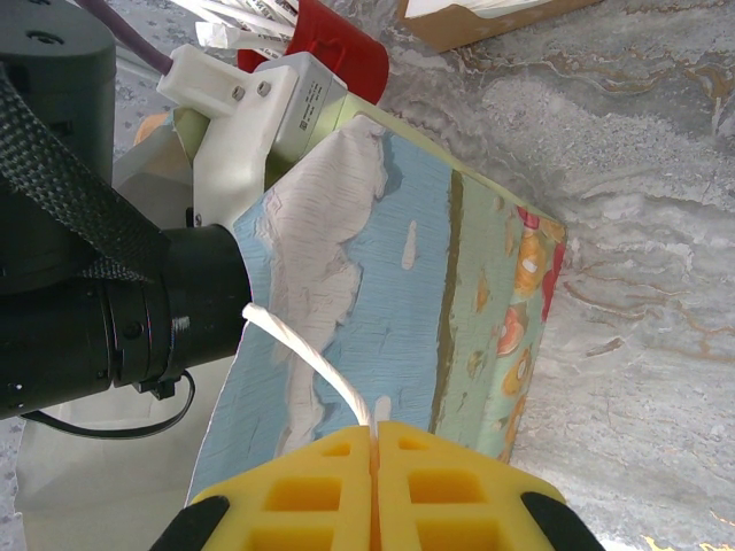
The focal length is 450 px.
Q: distance between the point at (392, 370) and the point at (616, 52)? (Unit: centimeters) Round it. Tell me briefly. 28 cm or so.
Looking at this photo, what's the depth of the point at (616, 52)? (Unit: centimeters) Round it. Tell me briefly. The depth is 30 cm.
Need depth of the point at (392, 370) from the camera. (Unit: centimeters) Round it. Tell me briefly. Depth: 18 cm.
how far is the point at (466, 301) from the point at (648, 233) in real life
(Unit: centimeters) Round it. Tell me briefly. About 14 cm apart.
